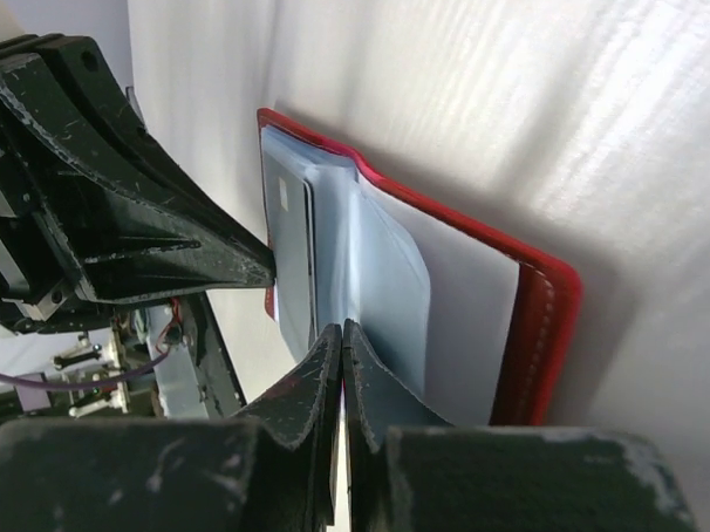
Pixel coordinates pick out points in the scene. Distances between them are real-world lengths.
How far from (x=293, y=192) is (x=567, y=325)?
4.02 inches

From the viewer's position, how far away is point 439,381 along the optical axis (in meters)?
0.121

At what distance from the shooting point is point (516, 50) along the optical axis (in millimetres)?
92

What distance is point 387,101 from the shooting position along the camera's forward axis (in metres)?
0.132

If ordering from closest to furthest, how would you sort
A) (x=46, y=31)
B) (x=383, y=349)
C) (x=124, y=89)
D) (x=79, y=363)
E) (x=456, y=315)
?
(x=456, y=315) < (x=383, y=349) < (x=46, y=31) < (x=124, y=89) < (x=79, y=363)

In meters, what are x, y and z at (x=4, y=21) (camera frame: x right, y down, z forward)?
(-0.134, -0.093, 0.174)

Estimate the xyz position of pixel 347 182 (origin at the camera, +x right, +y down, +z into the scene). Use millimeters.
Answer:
(-2, -25, 139)

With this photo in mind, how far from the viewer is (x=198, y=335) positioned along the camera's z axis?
1.345 ft

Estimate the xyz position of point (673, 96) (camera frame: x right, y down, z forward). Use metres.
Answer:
(0.048, -0.026, 0.069)

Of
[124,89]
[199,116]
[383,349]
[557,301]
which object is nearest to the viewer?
[557,301]

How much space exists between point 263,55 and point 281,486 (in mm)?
202

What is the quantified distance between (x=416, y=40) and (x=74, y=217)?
0.152 m

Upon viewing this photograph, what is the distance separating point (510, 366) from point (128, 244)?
0.166 m

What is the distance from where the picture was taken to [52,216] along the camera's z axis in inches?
6.96

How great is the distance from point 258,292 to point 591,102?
21.7 cm

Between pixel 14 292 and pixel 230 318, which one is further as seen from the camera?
pixel 230 318

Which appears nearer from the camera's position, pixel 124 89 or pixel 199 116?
pixel 199 116

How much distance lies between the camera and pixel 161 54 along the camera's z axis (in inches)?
15.58

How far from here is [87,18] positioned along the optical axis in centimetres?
54.8

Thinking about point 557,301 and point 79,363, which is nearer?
point 557,301

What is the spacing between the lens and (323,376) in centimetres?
9.8

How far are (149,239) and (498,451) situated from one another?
19.2cm

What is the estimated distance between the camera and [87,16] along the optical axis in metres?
0.547
